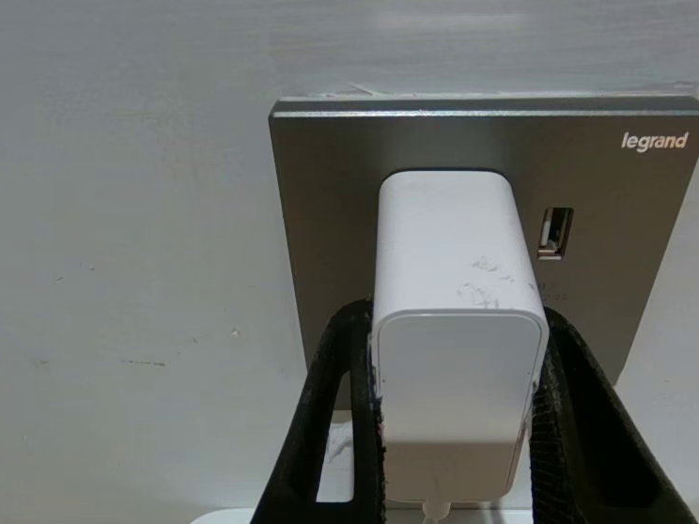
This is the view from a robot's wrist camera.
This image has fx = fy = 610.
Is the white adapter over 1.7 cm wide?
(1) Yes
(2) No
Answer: 1
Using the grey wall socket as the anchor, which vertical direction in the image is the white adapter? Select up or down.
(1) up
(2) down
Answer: 2
